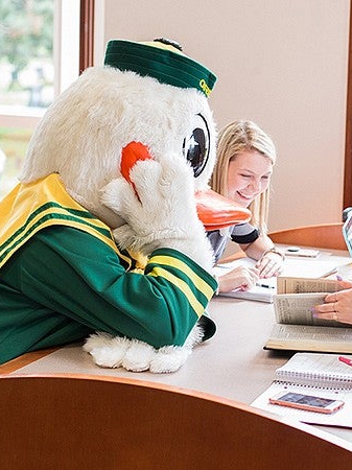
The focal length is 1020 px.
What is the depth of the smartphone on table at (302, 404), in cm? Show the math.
Edges: (274, 396), (339, 409)
Physical span ≈ 11.2 cm
Span in pixels = √((339 − 274)² + (409 − 396)²) = 66 px
Depth = focal length × physical span / span in pixels = 1020 × 11.2 / 66 = 173.1 cm
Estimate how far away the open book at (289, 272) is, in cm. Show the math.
Edges: (215, 268), (335, 271)
Physical span ≈ 33.7 cm
Span in pixels = √((335 − 215)² + (271 − 268)²) = 120 px
Depth = focal length × physical span / span in pixels = 1020 × 33.7 / 120 = 286.4 cm
